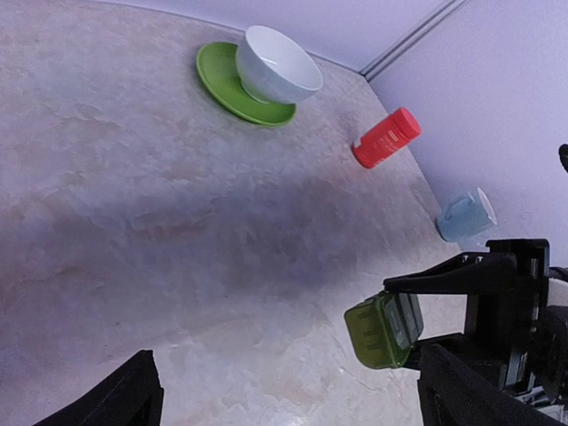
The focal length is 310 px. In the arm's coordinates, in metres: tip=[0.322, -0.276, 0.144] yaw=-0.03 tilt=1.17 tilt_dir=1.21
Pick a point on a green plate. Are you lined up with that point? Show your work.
Green plate: pixel (217, 73)
Spot straight below the gripper: (167, 379)
Offset right in the image ≈ -0.009 m, after correcting for the viewing angle (in raw pixels, the point is right of the landing spot)
Offset up in the image ≈ 0.336 m
Image right, in the arm's axes = (cos(yaw), sin(yaw)) = (cos(-0.03), sin(-0.03)) = (1.000, -0.030)
Image up, in the arm's axes = (-sin(yaw), cos(yaw)) = (0.030, 1.000)
Move = offset right × image right + offset up × image up = -0.009 × (1.000, -0.030) + 0.336 × (0.030, 1.000) = (0.001, 0.336) m
Target = tip + move = (0.322, -0.276) + (0.001, 0.336) = (0.323, 0.060) m
Length of the move = √(0.001² + 0.336²) = 0.336 m
Lined up (within 0.02 m)? 0.336 ≥ 0.02, so no
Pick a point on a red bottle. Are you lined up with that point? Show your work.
Red bottle: pixel (395, 132)
Spot straight below the gripper: (167, 379)
Offset right in the image ≈ 0.245 m
Offset up in the image ≈ 0.331 m
Image right, in the arm's axes = (cos(yaw), sin(yaw)) = (cos(-0.03), sin(-0.03)) = (1.000, -0.030)
Image up, in the arm's axes = (-sin(yaw), cos(yaw)) = (0.030, 1.000)
Move = offset right × image right + offset up × image up = 0.245 × (1.000, -0.030) + 0.331 × (0.030, 1.000) = (0.255, 0.324) m
Target = tip + move = (0.322, -0.276) + (0.255, 0.324) = (0.577, 0.048) m
Length of the move = √(0.255² + 0.324²) = 0.412 m
Lined up (within 0.02 m)? 0.412 ≥ 0.02, so no
